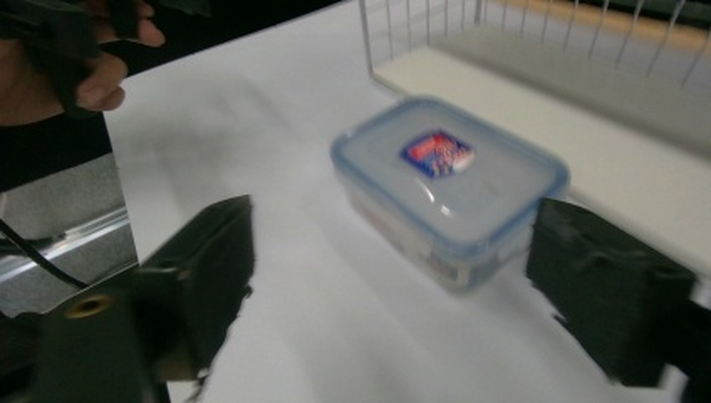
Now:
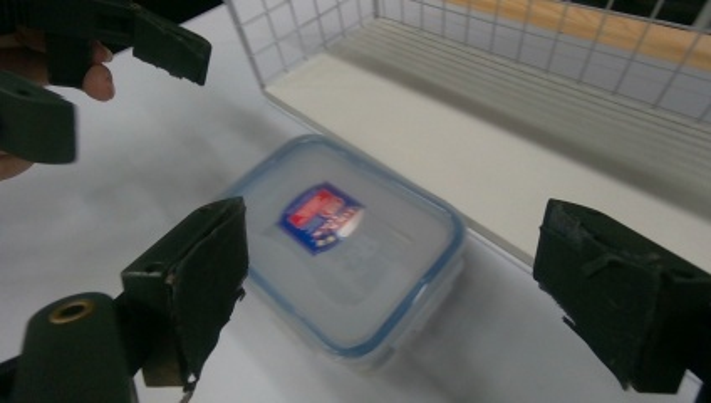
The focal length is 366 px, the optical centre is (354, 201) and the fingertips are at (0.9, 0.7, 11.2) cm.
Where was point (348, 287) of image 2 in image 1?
[461, 205]
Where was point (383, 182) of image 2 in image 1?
[491, 134]
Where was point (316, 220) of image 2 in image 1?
[432, 154]
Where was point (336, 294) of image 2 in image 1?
[451, 209]
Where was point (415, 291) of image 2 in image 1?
[520, 214]
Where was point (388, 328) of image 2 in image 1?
[496, 238]
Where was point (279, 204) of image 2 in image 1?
[399, 141]
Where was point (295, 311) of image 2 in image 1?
[417, 218]
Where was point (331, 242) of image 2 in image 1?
[446, 173]
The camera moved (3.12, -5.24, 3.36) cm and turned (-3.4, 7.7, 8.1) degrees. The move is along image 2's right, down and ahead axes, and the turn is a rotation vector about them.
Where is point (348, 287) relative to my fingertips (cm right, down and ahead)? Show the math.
Match in image 1: (461, 205)
Lens distortion: small
Corrected for the turn = (461, 205) rotated by (3.4, -7.7, -8.1) degrees = (408, 172)
Parallax in y = 172 − 287 = -115 px
Pixels from centre = 172 − 201 = -29 px
Depth = (focal length × move down − pixels from centre × move ahead) ÷ parallax = (366 × (-5.24) − (-29) × 3.36) ÷ (-115) = (-1917.84 − (-97.44)) ÷ (-115) = -1820.4 ÷ (-115) = 15.8 cm
Right of the camera = (x − centre x) × depth ÷ focal length = (348 − 354) × 15.8 ÷ 366 = -0.3 cm
Down from the camera = (y − centre y) × depth ÷ focal length = (287 − 201) × 15.8 ÷ 366 = 3.7 cm
Offset = (right, down, depth) − fingertips = (-0.3, 3.7, 15.8) − (0.9, 0.7, 11.2) = (-1.2, 3.0, 4.6) cm
Between the fingers? no
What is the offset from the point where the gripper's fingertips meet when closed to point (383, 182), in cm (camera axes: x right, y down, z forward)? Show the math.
Match in image 1: (491, 134)
Lens distortion: small
Corrected for the turn = (491, 134) rotated by (3.4, -7.7, -8.1) degrees = (427, 99)
Parallax in y = 99 − 182 = -83 px
Pixels from centre = 99 − 201 = -102 px
Depth = (focal length × move down − pixels from centre × move ahead) ÷ parallax = (366 × (-5.24) − (-102) × 3.36) ÷ (-83) = (-1917.84 − (-342.72)) ÷ (-83) = -1575.12 ÷ (-83) = 19.0 cm
Right of the camera = (x − centre x) × depth ÷ focal length = (383 − 354) × 19.0 ÷ 366 = 1.5 cm
Down from the camera = (y − centre y) × depth ÷ focal length = (182 − 201) × 19.0 ÷ 366 = -1.0 cm
Offset = (right, down, depth) − fingertips = (1.5, -1.0, 19.0) − (0.9, 0.7, 11.2) = (0.6, -1.7, 7.8) cm
Between the fingers? no
